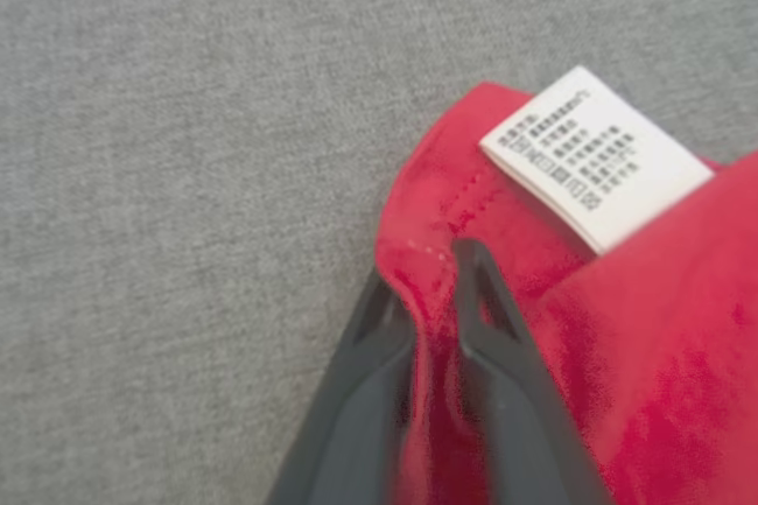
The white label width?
31mm.
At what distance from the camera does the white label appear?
104mm.
